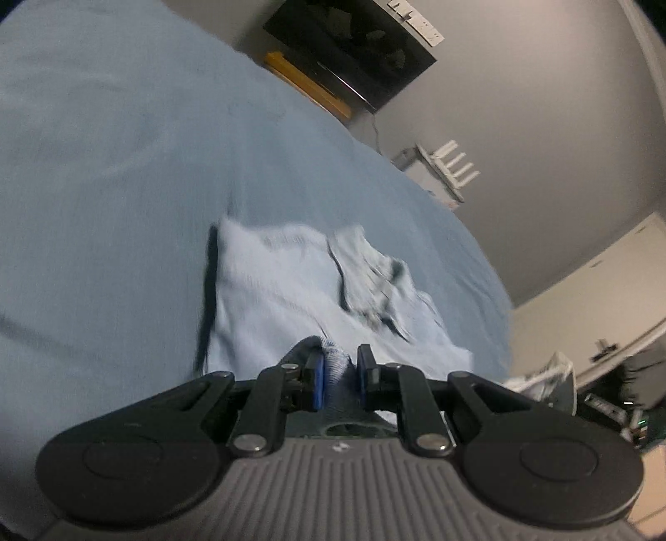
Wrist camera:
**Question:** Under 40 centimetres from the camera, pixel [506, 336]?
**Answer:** Nope.

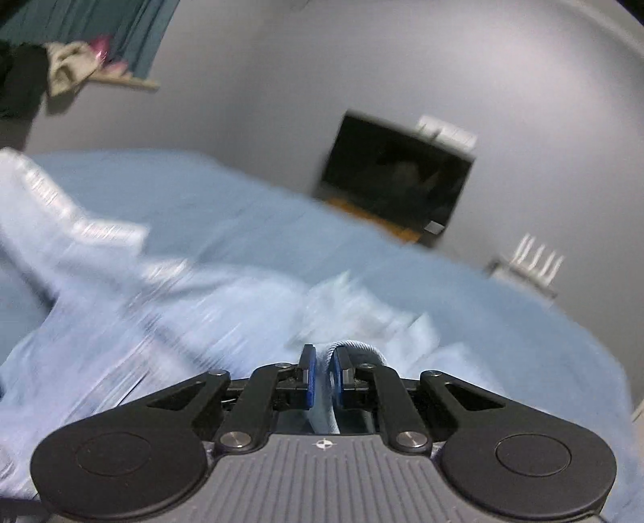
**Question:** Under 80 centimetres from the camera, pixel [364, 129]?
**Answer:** Nope.

